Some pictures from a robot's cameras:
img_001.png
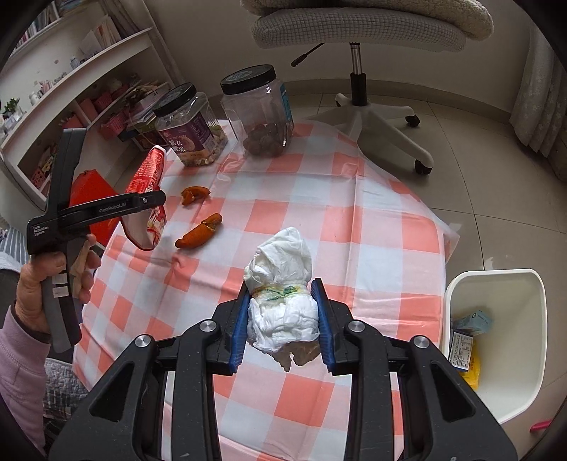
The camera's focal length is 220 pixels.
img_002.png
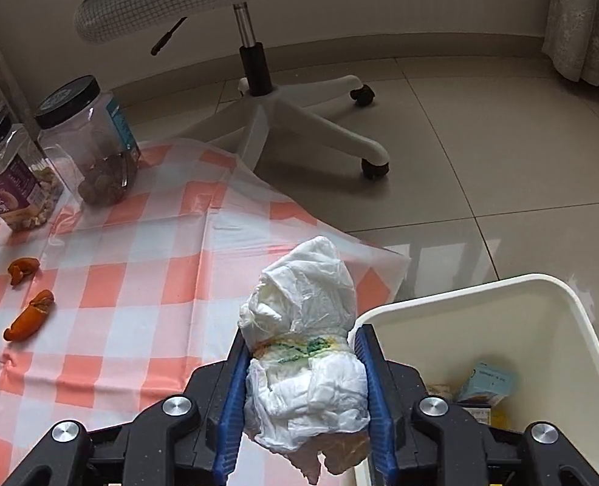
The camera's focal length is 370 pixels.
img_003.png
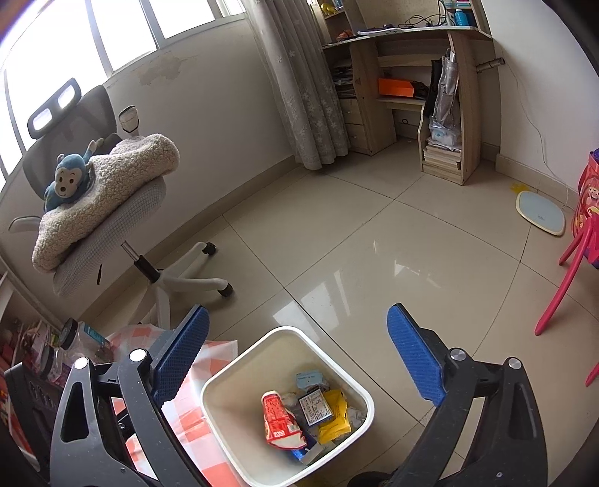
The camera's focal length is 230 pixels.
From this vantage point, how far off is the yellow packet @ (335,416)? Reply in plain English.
It's 35.8 centimetres away.

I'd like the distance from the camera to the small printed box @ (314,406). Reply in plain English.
Looks like 39.2 centimetres.

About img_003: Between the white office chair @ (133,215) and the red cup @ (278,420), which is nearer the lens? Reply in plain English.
The nearer one is the red cup.

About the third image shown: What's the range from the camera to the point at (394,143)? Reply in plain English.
About 133.9 centimetres.

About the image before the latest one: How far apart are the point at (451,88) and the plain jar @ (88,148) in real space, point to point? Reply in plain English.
Around 99.5 centimetres, point to point.

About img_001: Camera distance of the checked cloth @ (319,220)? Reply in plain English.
The camera is 29.8 centimetres from the checked cloth @ (319,220).

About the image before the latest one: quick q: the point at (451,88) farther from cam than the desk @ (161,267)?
Yes.

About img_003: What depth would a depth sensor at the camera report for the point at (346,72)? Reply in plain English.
Somewhere near 103.3 centimetres.

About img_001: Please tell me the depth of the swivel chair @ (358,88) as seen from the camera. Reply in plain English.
55.4 centimetres from the camera.

